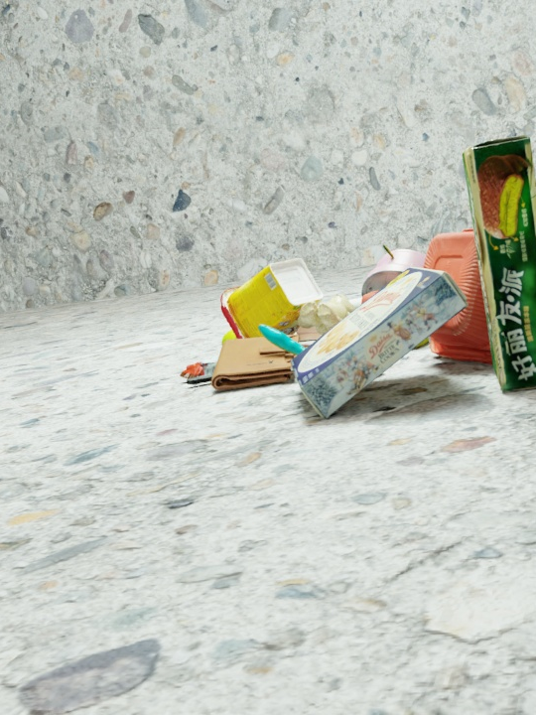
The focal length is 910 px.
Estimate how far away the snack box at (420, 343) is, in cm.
125.4
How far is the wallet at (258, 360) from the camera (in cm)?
116.4
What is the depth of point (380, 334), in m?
0.937
